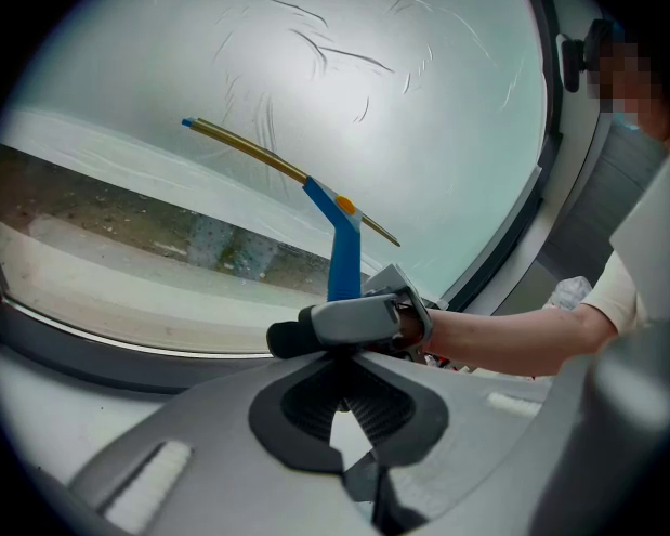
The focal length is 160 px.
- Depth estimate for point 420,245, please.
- 15.1 inches.
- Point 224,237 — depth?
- 8.1 inches.
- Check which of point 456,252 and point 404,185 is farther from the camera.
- Point 456,252.
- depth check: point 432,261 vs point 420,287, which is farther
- Point 420,287.
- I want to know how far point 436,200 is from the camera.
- 11.9 inches.
